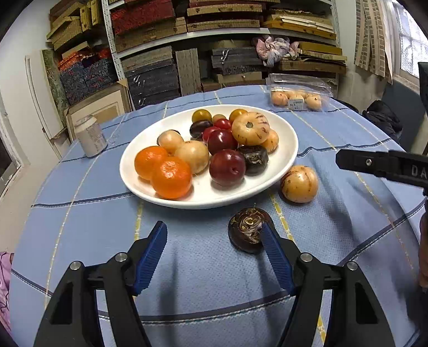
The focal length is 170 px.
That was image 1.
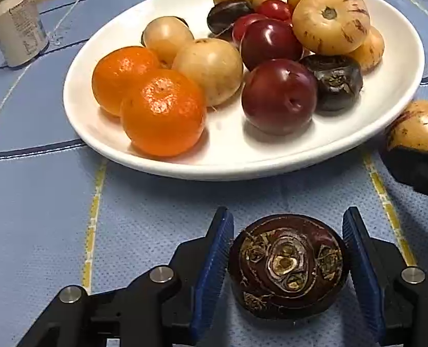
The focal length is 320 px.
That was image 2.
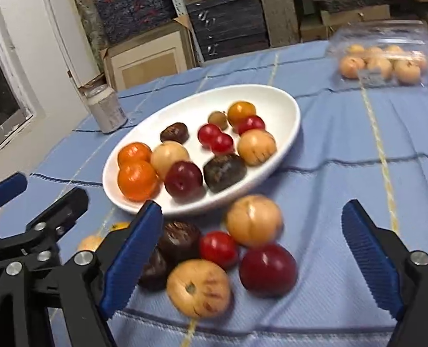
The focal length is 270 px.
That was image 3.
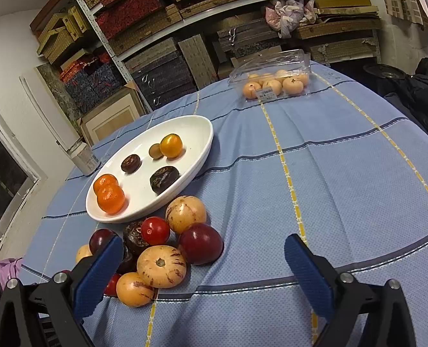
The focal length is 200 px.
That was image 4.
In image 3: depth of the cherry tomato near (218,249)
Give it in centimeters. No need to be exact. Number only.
20
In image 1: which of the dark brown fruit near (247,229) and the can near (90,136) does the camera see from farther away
can
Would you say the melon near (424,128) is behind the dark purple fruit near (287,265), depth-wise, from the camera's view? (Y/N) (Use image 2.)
Y
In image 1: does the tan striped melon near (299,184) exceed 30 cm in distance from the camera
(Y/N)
N
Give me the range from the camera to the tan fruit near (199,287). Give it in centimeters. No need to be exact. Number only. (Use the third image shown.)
17
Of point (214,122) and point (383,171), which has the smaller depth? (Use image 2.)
point (383,171)
